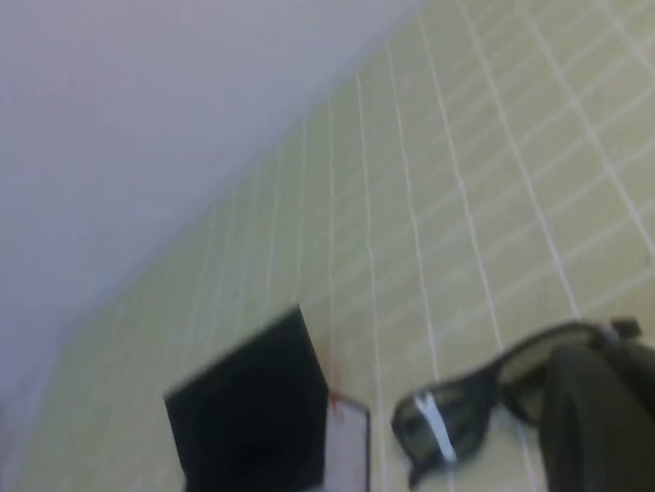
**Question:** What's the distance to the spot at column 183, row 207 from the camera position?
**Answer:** 93.8 cm

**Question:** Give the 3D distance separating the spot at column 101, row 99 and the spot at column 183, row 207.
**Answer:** 18.3 cm

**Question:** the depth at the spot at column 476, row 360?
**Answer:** 43.4 cm

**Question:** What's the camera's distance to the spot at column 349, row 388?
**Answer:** 52.6 cm

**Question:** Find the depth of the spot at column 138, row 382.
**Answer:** 90.5 cm

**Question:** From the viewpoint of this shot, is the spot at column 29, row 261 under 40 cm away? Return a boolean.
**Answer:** False

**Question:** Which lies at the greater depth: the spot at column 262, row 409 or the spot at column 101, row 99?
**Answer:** The spot at column 101, row 99

